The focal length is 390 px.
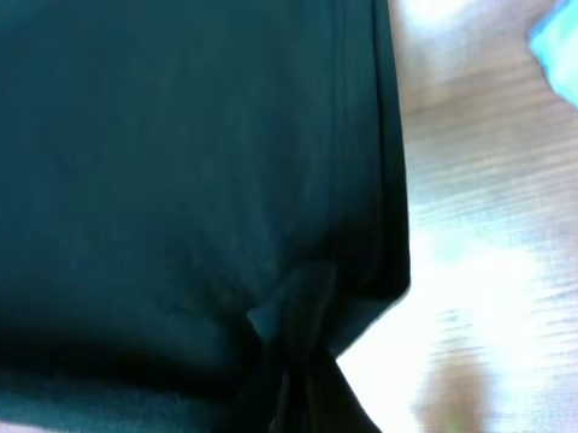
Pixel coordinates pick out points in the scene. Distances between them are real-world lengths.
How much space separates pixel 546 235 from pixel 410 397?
0.19 m

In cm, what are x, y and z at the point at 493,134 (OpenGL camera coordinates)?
(12.9, 5.2, -24.3)

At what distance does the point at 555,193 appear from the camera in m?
0.25

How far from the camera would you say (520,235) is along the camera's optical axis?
0.26 metres

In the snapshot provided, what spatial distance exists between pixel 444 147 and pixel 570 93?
0.07m

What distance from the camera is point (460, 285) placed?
0.961 ft

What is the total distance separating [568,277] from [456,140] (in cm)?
12.8

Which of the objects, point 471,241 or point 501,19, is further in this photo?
point 471,241

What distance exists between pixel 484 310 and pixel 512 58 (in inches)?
7.17

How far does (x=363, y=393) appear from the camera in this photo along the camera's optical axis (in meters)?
0.37

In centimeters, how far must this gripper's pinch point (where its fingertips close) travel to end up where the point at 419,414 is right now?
32.7

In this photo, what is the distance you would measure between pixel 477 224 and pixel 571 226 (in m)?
0.06

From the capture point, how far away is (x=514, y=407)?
327 mm

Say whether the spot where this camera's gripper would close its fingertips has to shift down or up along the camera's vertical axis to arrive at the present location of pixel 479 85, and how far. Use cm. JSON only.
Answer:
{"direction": "up", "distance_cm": 11.4}

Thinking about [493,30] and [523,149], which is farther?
[523,149]

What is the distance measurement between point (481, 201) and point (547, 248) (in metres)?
0.06

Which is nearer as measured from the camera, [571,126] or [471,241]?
[571,126]

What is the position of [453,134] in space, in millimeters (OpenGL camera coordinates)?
(106, 53, -249)

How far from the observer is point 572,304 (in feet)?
0.90

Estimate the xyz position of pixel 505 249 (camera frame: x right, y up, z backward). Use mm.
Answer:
(153, -23, -272)

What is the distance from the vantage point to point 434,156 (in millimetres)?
259

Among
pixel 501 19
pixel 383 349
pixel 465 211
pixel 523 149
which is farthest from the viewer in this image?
pixel 383 349

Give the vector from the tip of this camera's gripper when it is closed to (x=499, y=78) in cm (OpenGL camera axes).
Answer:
(12.4, 11.7, -13.4)

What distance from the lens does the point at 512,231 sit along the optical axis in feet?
0.87

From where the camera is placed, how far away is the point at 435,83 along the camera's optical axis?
240mm

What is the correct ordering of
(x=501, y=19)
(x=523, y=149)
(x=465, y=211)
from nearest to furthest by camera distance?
(x=501, y=19), (x=523, y=149), (x=465, y=211)
